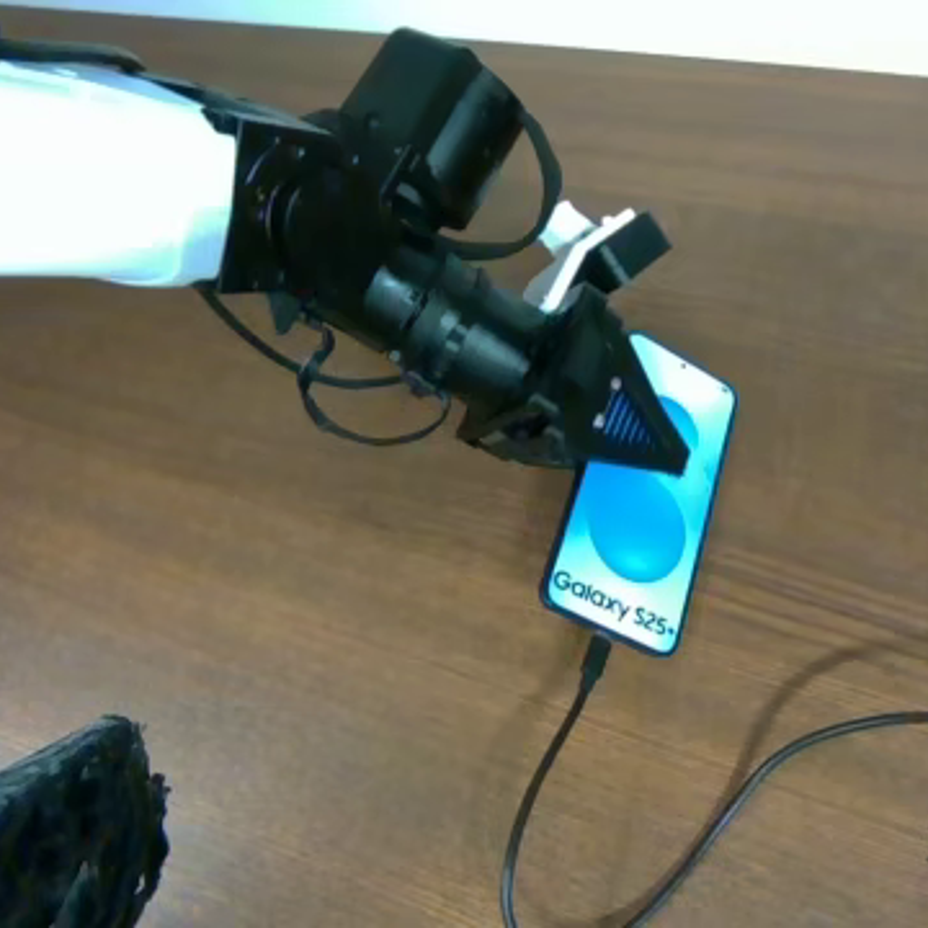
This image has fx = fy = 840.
Should the jaws be shifted right to match up with the phone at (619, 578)? True or false? Answer: True
If the end effector travels 0.16m straight along where it's pointed, does it stop short of the phone? True or false? Answer: True
